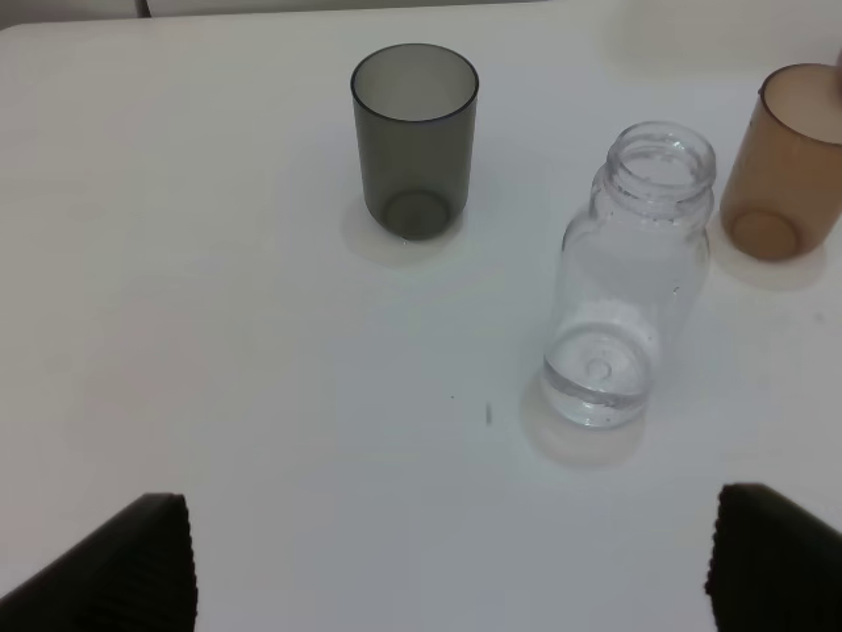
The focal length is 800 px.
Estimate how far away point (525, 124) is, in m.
0.554
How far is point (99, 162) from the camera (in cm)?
52.8
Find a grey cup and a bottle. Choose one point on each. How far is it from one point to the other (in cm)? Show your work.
Grey cup: at (413, 91), depth ≈ 46.2 cm
Bottle: at (636, 256), depth ≈ 32.2 cm
Offset in the image plane ≈ 13.8 cm
Depth offset = 46.2 - 32.2 = 14.0 cm
Total distance = √(offset in the image plane² + depth offset²) = √(13.8² + 14.0²) = 19.7 cm
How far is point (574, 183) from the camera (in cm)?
51.5
